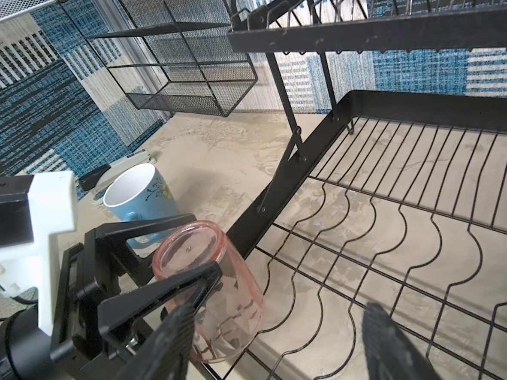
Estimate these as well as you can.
How much left-right adjustment before the fingers are lined up with the light-blue mug located at (137, 197), in metres? Answer in JSON. Use signs: + is left.
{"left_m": 0.200}
In this image, is the rack located at (417, 210) less than 0.2 m from the tips of the fingers? Answer in JSON.
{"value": false}
